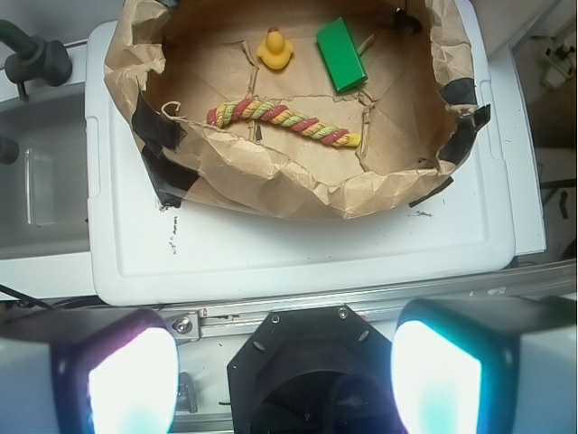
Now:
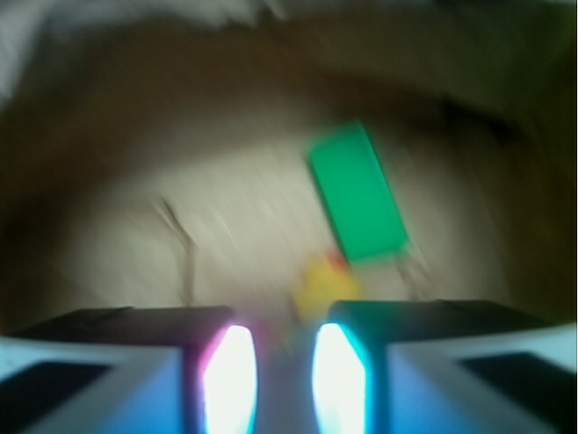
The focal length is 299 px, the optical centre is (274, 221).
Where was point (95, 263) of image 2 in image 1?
[210, 67]
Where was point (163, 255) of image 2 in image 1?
[244, 69]
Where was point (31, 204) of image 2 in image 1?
[186, 32]
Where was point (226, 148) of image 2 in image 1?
[283, 24]
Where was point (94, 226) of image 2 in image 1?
[213, 50]
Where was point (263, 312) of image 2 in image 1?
[286, 103]
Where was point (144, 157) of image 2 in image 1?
[244, 21]
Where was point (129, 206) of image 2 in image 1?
[231, 44]
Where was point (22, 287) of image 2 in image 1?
[170, 74]
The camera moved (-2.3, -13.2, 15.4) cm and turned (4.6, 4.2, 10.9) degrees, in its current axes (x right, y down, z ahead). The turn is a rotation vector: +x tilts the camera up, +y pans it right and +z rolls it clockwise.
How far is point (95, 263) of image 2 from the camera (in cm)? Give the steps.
Match in image 1: (210, 67)
Lens distortion: too large to triangulate
Estimated depth: about 14.1 cm
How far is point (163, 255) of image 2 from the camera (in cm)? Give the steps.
Match in image 1: (244, 69)
Lens distortion: small
With the camera's turn undone = (244, 69) rotated by (-4.6, -4.2, -10.9) degrees = (198, 106)
Disparity in y = 106 - 255 = -149 px
Pixels from centre = 106 - 221 = -115 px
Depth = (focal length * move down - pixels from centre * move ahead) / disparity = (299 * (-13.2) - (-115) * 15.4) / (-149) = (-3946.8 - (-1771)) / (-149) = -2175.8 / (-149) = 14.6 cm
